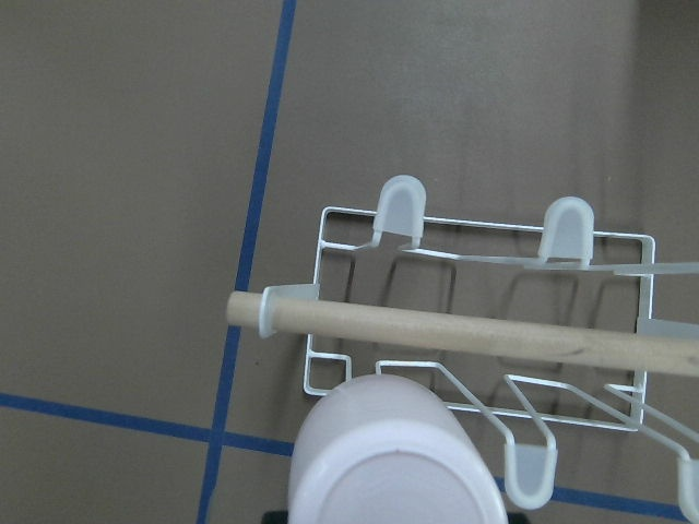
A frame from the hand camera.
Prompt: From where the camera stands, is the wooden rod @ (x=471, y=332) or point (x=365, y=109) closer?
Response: wooden rod @ (x=471, y=332)

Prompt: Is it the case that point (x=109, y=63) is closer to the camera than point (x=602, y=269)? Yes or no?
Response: No.

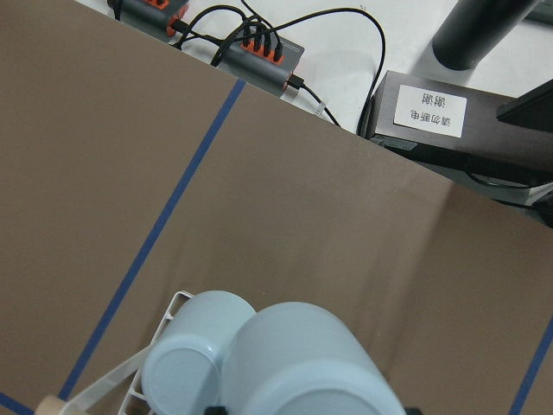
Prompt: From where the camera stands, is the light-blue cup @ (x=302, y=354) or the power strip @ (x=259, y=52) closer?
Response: light-blue cup

